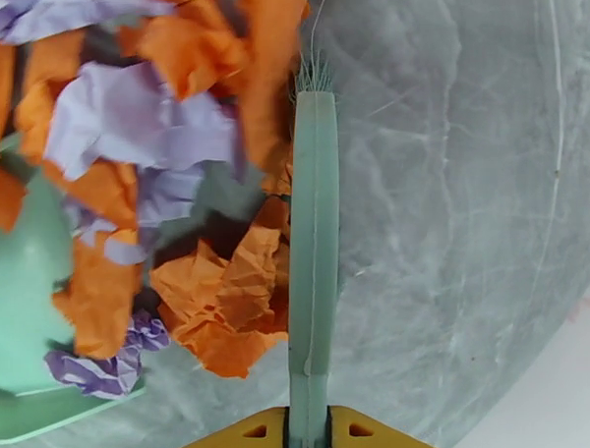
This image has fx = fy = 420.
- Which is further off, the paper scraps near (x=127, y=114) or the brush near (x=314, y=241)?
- the paper scraps
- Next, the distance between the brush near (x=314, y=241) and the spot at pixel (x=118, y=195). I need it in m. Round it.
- 0.09 m
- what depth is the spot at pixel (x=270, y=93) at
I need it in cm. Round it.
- 15 cm
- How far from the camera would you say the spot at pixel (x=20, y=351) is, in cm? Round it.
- 17 cm
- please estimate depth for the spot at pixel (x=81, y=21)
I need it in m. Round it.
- 0.12 m
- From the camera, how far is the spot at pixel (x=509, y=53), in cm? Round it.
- 19 cm
